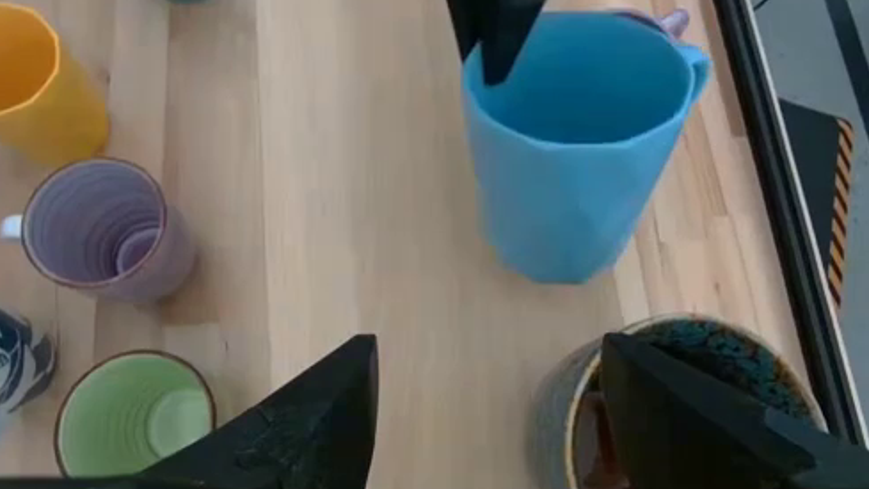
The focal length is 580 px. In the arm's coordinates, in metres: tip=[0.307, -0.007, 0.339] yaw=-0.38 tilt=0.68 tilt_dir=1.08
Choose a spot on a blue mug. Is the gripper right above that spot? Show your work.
Blue mug: pixel (574, 127)
Spot straight below the gripper: (426, 414)
Offset right in the image ~ 0.065 m
Offset up in the image ~ 0.129 m
Image right, in the arm's axes = (cos(yaw), sin(yaw)) = (cos(-0.38), sin(-0.38)) = (0.929, -0.371)
Image up, in the arm's axes = (-sin(yaw), cos(yaw)) = (0.371, 0.929)
Move = offset right * image right + offset up * image up = 0.065 * (0.929, -0.371) + 0.129 * (0.371, 0.929) = (0.108, 0.096) m
Target = tip + move = (0.307, -0.007) + (0.108, 0.096) = (0.415, 0.089) m
Distance to move = sqrt(0.108**2 + 0.096**2) = 0.144 m
Lined up (within 0.02 m)? 0.144 >= 0.02, so no
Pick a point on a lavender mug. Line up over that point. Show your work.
Lavender mug: pixel (100, 228)
Spot straight below the gripper: (426, 414)
Offset right in the image ~ -0.228 m
Offset up in the image ~ 0.131 m
Image right, in the arm's axes = (cos(yaw), sin(yaw)) = (cos(-0.38), sin(-0.38)) = (0.929, -0.371)
Image up, in the arm's axes = (-sin(yaw), cos(yaw)) = (0.371, 0.929)
Move = offset right * image right + offset up * image up = -0.228 * (0.929, -0.371) + 0.131 * (0.371, 0.929) = (-0.163, 0.206) m
Target = tip + move = (0.307, -0.007) + (-0.163, 0.206) = (0.144, 0.199) m
Distance to move = sqrt((-0.163)**2 + 0.206**2) = 0.263 m
Already lined up (within 0.02 m)? 0.263 >= 0.02, so no
